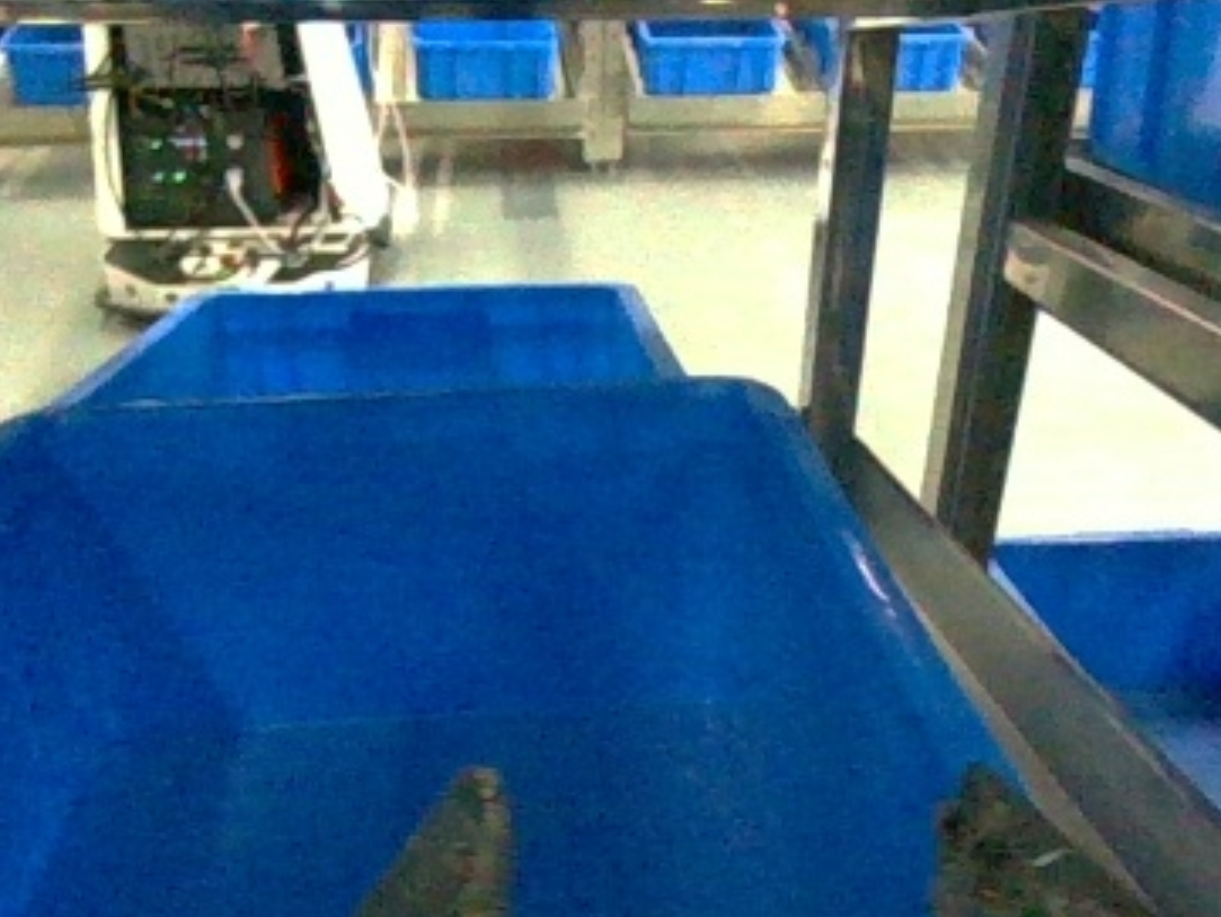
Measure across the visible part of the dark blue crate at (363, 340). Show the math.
Physical size: about 33.6 cm
Opposite edges: (128, 350), (655, 328)
Size in the image = sqrt((655 - 128)^2 + (350 - 328)^2) = 527 px
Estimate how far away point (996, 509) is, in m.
1.034
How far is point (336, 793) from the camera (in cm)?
60.5
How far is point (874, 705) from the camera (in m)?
0.420
